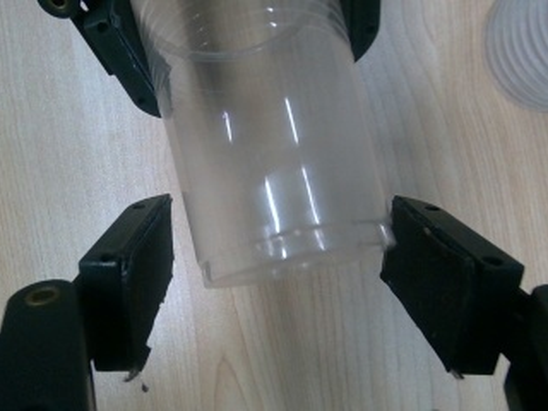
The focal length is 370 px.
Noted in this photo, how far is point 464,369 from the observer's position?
77mm

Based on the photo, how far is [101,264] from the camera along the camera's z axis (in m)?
0.066

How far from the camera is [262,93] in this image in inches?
3.62

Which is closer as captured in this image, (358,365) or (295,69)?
(295,69)

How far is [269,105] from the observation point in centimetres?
9.2

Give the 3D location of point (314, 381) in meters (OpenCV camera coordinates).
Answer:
(0.020, 0.088, 0.188)

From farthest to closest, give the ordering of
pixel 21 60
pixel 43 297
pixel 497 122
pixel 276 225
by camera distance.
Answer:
pixel 497 122
pixel 21 60
pixel 276 225
pixel 43 297

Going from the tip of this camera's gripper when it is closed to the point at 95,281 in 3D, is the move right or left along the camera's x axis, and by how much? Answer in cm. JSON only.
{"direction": "left", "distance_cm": 3.2}

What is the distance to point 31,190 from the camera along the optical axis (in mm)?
175

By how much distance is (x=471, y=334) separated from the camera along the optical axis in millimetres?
74

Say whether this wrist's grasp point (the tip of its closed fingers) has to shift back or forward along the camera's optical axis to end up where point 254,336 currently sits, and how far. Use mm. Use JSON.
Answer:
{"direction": "forward", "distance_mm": 72}

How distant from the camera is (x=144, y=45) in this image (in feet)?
0.351

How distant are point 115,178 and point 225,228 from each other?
0.360 feet

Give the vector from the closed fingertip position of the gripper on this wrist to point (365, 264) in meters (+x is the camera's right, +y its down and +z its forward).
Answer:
(0.046, 0.023, 0.077)

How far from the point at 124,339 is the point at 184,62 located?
6.9 cm

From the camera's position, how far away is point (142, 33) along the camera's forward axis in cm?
10.5

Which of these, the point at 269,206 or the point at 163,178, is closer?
the point at 269,206

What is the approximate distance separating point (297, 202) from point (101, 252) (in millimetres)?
44

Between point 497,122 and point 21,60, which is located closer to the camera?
point 21,60

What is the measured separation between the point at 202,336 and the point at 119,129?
0.363 ft

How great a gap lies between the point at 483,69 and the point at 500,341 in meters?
0.165

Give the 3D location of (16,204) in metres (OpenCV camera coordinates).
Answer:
(-0.128, 0.000, 0.174)

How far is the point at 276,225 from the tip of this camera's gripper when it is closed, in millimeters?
24

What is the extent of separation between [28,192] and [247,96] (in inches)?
5.64

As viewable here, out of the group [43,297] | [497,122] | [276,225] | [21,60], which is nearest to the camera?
[43,297]

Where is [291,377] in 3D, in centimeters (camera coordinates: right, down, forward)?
(0.9, 8.6, 18.7)

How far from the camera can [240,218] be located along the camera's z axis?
0.298 feet
